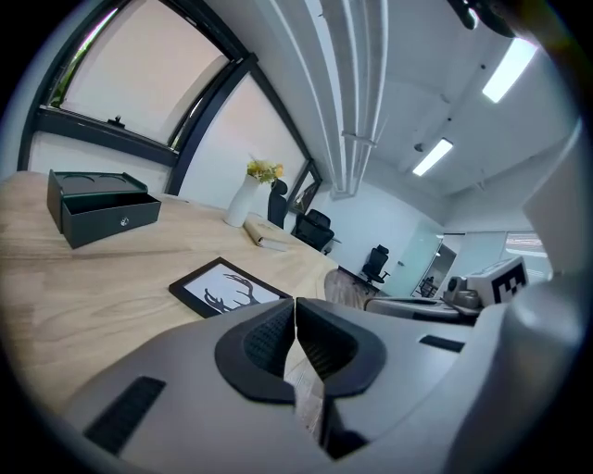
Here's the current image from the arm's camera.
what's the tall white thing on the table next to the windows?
a vase
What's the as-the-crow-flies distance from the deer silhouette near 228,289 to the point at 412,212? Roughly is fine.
Around 14 feet, point to point.
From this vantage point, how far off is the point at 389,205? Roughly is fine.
Somewhere near 11 feet.
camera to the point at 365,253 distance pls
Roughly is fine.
It's roughly 11 feet from the lens.
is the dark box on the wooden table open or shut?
open
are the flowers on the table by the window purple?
No, the flowers are yellow.
